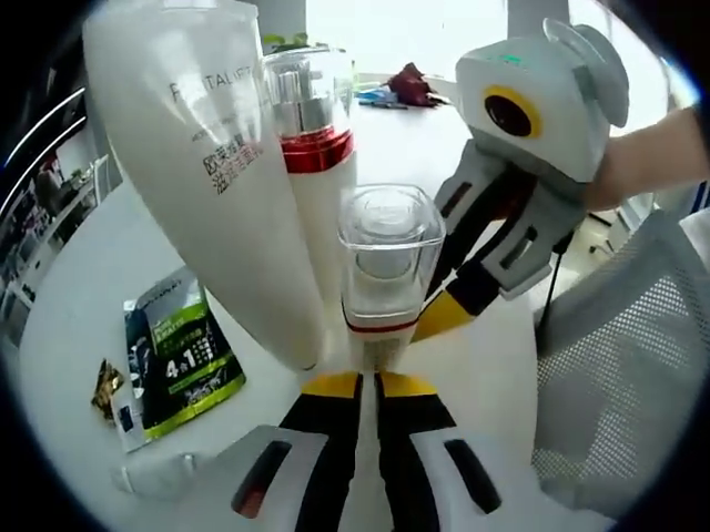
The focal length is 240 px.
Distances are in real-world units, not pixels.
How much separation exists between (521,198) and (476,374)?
12.0 centimetres

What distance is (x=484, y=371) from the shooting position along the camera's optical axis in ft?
0.462

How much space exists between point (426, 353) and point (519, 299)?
10.8cm

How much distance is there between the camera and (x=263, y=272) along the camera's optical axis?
6.3cm

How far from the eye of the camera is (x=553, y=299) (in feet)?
0.533

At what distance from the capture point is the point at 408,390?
83 millimetres

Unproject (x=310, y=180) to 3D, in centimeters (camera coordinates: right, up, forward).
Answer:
(-1.9, 3.2, 8.4)

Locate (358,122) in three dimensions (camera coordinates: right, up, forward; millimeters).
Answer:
(-3, 397, 565)

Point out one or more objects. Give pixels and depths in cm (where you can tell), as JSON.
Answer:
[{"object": "clear packet", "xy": [155, 478]}, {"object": "wide white tube", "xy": [211, 166], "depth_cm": 3.7}, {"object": "small pump bottle", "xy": [388, 266]}, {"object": "white table", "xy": [467, 366], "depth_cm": 14.5}, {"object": "tall white bottle", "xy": [317, 166], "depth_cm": 8.2}, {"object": "small dark wrapper", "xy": [105, 382]}]

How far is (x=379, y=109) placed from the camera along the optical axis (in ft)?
2.341

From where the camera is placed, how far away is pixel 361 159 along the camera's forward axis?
370mm

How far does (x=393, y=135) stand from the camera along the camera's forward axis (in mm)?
470

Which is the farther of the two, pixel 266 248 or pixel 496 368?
pixel 496 368

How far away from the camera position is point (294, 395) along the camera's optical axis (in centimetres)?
13.5

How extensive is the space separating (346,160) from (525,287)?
104 millimetres

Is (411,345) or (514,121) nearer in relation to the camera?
(514,121)

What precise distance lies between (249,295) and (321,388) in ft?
0.174

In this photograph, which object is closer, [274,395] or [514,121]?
[514,121]
